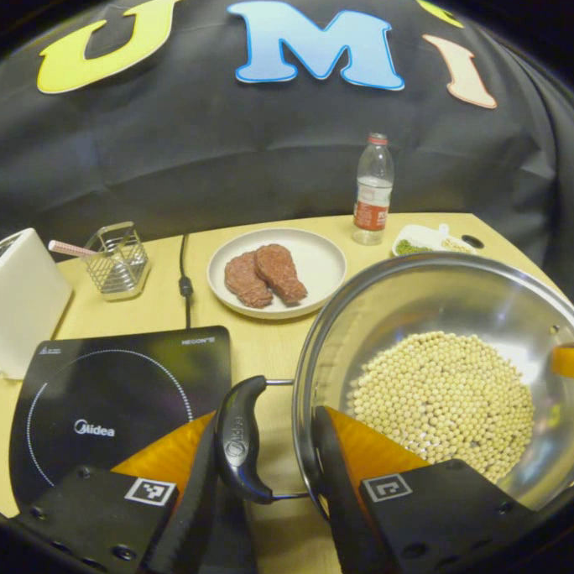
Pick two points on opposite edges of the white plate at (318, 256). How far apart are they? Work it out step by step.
Actual size ≈ 20.3 cm
Edge pixels: (207, 273), (345, 273)
Apparent size = 345 − 207 = 138 px
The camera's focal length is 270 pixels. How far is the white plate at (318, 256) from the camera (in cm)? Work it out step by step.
Distance from the camera = focal length × actual size ÷ apparent size = 270 × 20.3 ÷ 138 = 39.7 cm
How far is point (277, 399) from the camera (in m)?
0.256
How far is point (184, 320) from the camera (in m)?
0.358
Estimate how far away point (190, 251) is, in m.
0.488
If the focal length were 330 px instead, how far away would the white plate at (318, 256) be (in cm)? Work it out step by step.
Distance from the camera = focal length × actual size ÷ apparent size = 330 × 20.3 ÷ 138 = 48.5 cm
